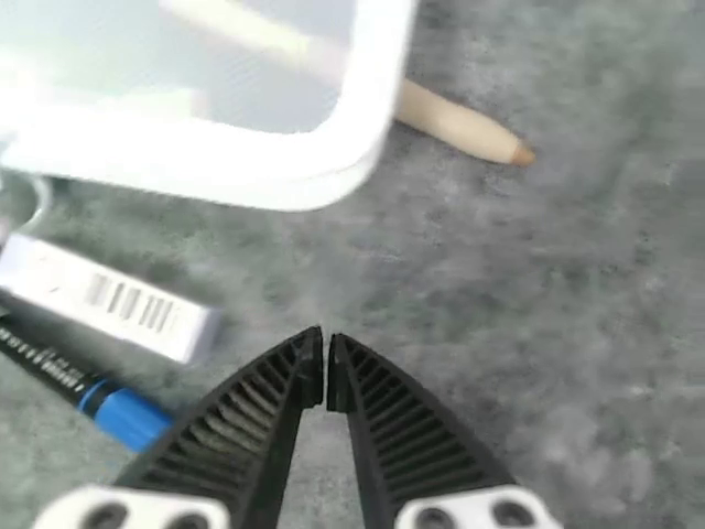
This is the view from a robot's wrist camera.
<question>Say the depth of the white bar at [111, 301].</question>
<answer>Around 13.6 cm.</answer>
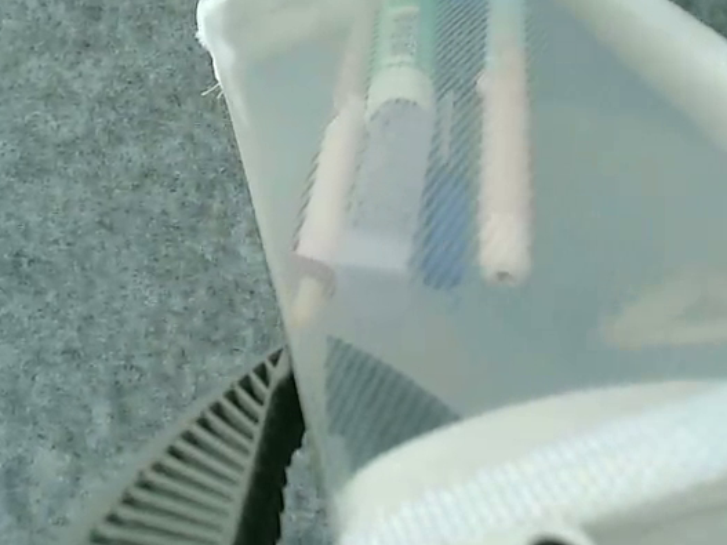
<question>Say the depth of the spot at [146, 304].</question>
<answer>Around 22.7 cm.</answer>
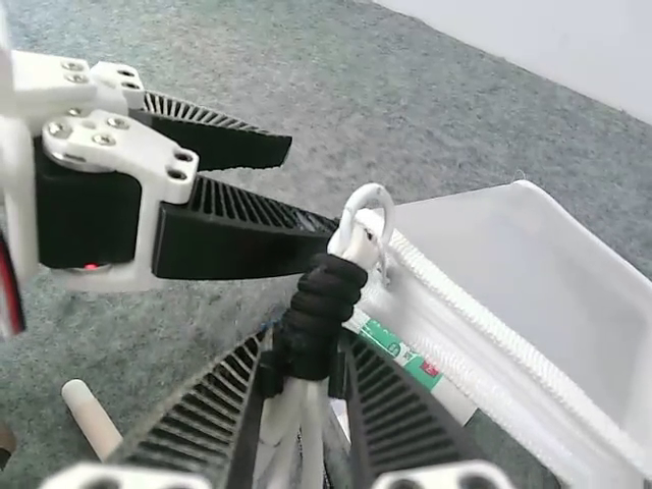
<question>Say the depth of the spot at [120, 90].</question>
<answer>Around 15.6 cm.</answer>
